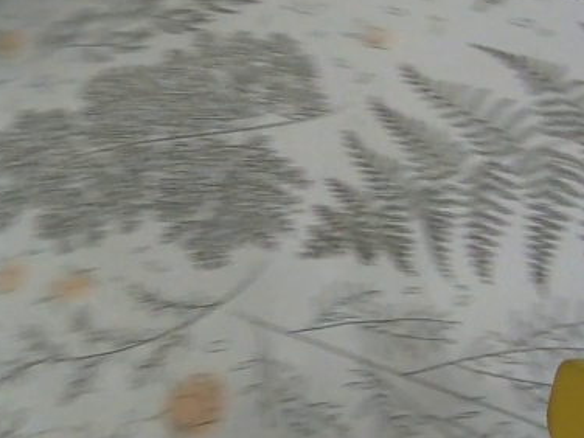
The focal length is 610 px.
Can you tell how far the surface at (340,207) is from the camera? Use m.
0.231
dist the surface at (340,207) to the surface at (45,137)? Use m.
0.132
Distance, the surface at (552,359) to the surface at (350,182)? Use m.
0.090
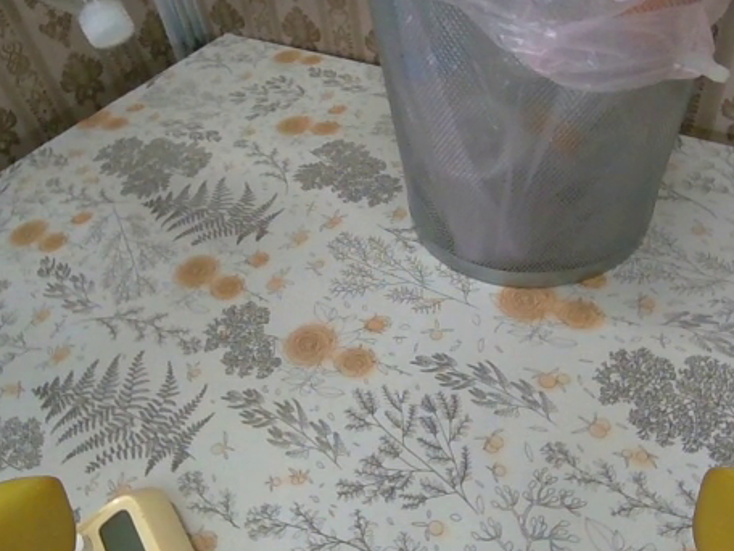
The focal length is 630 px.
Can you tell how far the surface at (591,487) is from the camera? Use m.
0.382
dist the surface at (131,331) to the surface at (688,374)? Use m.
0.433
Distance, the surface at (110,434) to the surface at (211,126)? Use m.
0.414
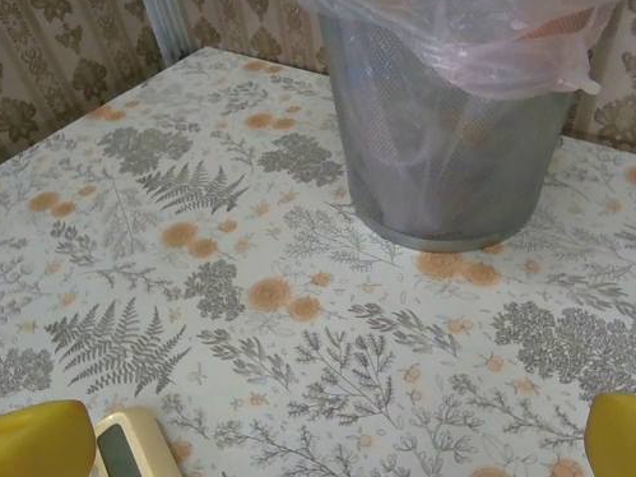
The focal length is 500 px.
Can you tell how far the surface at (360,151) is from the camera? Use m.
0.451
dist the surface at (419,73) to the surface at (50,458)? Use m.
0.330
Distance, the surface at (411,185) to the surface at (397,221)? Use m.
0.052
